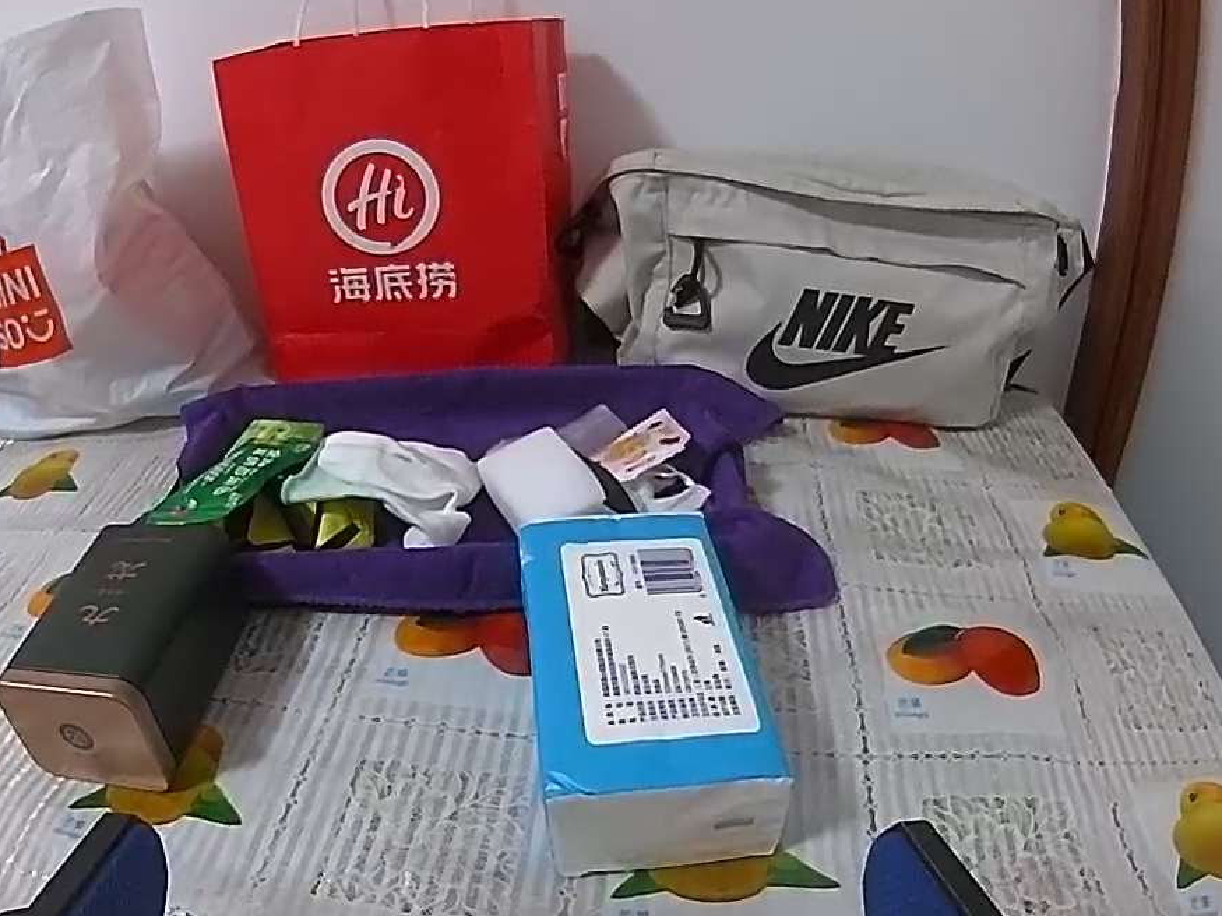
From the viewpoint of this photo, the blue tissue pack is thirty-two centimetres away.
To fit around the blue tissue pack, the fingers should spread nine centimetres.
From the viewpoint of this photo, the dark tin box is thirty-four centimetres away.
